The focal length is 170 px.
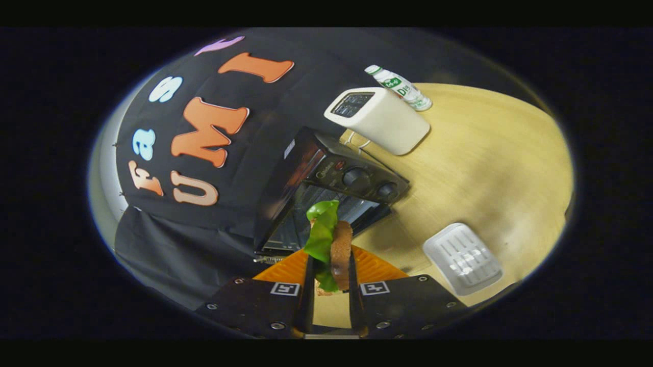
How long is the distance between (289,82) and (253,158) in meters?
0.382

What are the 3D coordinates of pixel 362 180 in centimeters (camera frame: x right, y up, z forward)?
(4.5, 1.7, 23.8)

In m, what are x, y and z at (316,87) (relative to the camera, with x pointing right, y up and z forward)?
(-0.052, 0.421, 0.487)

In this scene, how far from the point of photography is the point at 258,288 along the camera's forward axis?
64mm

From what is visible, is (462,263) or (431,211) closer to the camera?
(462,263)

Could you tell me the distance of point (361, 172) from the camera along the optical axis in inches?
9.02

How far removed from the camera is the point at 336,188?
0.249 metres

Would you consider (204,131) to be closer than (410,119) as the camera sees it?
No

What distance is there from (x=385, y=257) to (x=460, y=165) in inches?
9.55

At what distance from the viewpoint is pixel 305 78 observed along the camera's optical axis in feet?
1.468

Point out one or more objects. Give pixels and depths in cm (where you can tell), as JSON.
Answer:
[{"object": "wooden table", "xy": [485, 168]}, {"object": "white pop-up toaster", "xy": [380, 120], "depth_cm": 26.0}, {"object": "white ridged tray", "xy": [462, 257], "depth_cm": 17.4}, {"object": "black toaster oven", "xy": [326, 193]}, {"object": "food", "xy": [340, 250]}, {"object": "small white bottle", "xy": [400, 87], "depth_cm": 27.7}]

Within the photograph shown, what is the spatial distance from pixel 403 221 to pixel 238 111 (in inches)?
24.91

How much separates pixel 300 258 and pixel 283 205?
16.6 cm

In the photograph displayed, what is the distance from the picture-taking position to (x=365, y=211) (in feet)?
1.102

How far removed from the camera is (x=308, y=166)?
0.226 meters

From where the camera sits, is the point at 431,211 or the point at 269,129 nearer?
the point at 431,211

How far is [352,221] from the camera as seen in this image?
0.357 meters

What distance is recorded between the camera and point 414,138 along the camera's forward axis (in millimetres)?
296
